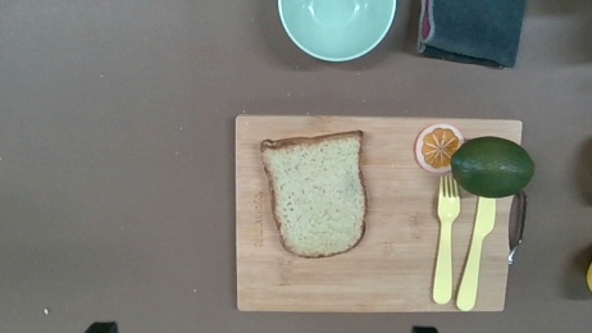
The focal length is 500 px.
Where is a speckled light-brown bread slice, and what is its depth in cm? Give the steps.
Pixel: (314, 173)
Edges: (310, 138), (323, 256)
Apparent size = sqrt((323 - 310)^2 + (256 - 138)^2) = 119 px
Actual size: about 13.8 cm
Distance from the camera = focal length * actual size / apparent size = 500 * 13.8 / 119 = 58.0 cm
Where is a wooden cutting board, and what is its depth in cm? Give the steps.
Pixel: (382, 276)
Edges: (376, 312), (378, 119)
Apparent size = sqrt((378 - 376)^2 + (312 - 119)^2) = 193 px
Actual size: about 23.7 cm
Distance from the camera = focal length * actual size / apparent size = 500 * 23.7 / 193 = 61.4 cm
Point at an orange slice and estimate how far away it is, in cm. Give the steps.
Pixel: (440, 141)
Edges: (425, 170), (448, 124)
Apparent size = sqrt((448 - 425)^2 + (170 - 124)^2) = 51 px
Actual size: about 5.8 cm
Distance from the camera = focal length * actual size / apparent size = 500 * 5.8 / 51 = 56.9 cm
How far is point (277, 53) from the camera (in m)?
0.564
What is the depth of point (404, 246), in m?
0.593
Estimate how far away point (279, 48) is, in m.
0.563
